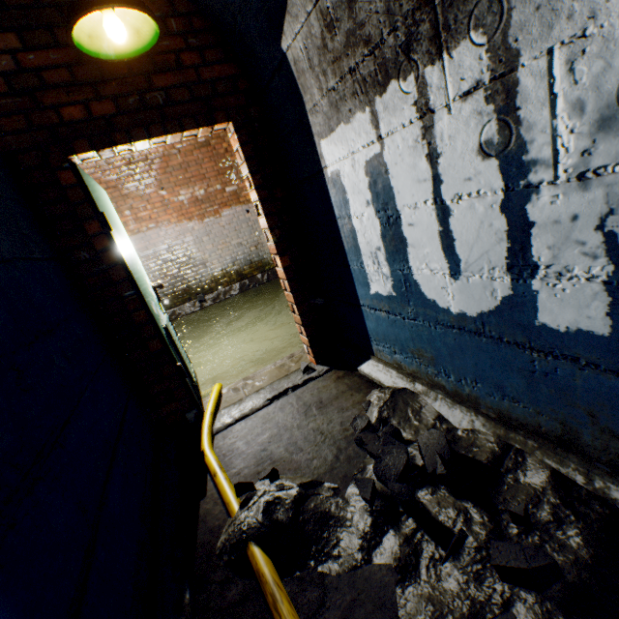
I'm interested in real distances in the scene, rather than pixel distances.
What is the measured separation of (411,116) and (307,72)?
0.84 metres

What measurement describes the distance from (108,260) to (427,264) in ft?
6.60

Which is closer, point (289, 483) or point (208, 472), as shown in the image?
point (289, 483)

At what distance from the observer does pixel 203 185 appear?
6.60 metres

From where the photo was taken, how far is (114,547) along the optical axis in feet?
3.79

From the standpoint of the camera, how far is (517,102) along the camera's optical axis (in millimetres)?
940

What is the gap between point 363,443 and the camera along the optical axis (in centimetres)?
188

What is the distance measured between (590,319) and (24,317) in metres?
2.10

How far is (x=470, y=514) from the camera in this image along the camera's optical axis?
1276 mm

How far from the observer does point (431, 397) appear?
6.29ft

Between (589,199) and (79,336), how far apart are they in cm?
232

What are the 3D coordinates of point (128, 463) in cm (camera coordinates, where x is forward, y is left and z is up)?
(160, 94, -80)

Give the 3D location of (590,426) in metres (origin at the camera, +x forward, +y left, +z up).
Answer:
(1.15, -1.05, -0.43)

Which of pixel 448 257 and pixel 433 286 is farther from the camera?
pixel 433 286

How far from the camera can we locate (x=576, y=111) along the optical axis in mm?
833

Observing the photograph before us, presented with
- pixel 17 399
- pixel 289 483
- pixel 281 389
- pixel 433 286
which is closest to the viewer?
pixel 17 399

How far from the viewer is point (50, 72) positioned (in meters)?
1.83

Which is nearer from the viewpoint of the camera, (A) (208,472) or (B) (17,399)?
(B) (17,399)

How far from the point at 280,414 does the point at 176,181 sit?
19.0 feet

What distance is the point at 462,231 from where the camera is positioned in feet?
4.25

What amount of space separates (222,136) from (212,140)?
0.78 ft

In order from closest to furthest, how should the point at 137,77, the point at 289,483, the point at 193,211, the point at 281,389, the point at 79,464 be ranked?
the point at 79,464, the point at 289,483, the point at 137,77, the point at 281,389, the point at 193,211

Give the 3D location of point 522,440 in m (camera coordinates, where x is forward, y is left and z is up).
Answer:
(1.44, -0.99, -0.61)
